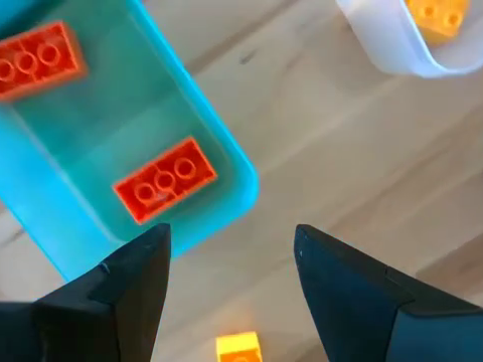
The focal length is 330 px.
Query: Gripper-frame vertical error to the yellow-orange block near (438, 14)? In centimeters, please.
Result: It's 9 centimeters up in the gripper's frame.
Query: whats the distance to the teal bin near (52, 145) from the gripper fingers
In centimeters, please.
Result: 19 centimeters away.
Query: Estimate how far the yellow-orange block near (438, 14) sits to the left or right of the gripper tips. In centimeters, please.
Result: Approximately 13 centimeters right.
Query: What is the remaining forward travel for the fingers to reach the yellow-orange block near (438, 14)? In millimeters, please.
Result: Roughly 131 millimeters.
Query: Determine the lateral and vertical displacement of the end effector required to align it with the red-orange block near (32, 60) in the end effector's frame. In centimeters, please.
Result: It's 13 centimeters left and 6 centimeters up.
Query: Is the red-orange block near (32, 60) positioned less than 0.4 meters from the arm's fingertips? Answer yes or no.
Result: yes
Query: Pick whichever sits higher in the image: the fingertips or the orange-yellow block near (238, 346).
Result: In the image, the fingertips appear higher than the orange-yellow block near (238, 346).
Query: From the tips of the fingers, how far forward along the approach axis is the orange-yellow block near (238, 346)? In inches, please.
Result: 4 inches in the pointing direction.
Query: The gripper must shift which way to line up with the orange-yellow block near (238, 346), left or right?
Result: Right!
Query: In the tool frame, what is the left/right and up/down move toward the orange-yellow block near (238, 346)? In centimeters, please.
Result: It's 1 centimeter right and 15 centimeters down.
